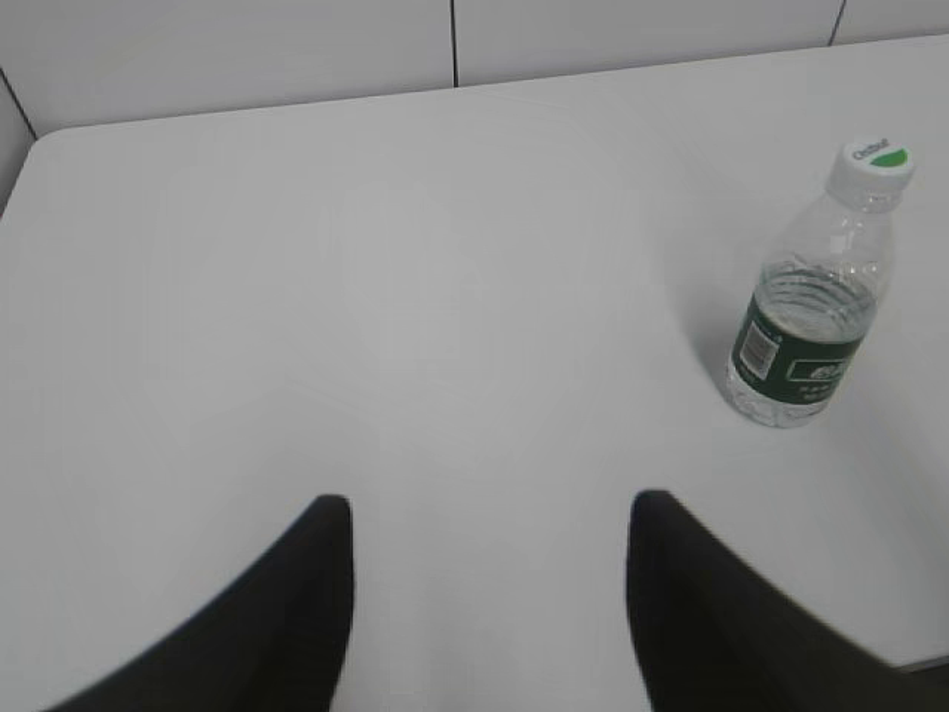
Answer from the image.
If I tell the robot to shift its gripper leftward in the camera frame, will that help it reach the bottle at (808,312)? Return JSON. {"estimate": "no"}
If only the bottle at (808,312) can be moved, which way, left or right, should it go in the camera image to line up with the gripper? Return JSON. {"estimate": "left"}
